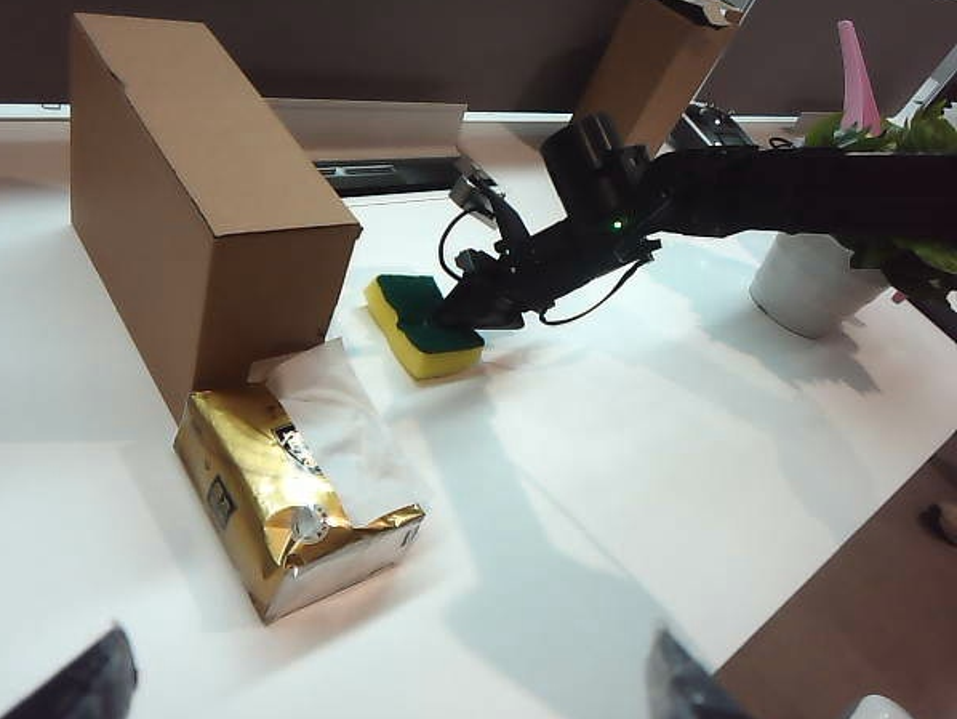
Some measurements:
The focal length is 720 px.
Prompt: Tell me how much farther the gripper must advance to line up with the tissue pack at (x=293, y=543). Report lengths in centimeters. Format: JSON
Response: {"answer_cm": 23.7}

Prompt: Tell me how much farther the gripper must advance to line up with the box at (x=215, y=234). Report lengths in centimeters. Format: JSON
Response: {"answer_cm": 29.7}

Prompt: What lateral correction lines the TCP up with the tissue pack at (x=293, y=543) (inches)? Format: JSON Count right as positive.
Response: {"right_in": -3.3}

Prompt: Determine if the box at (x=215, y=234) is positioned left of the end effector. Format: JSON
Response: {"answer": true}

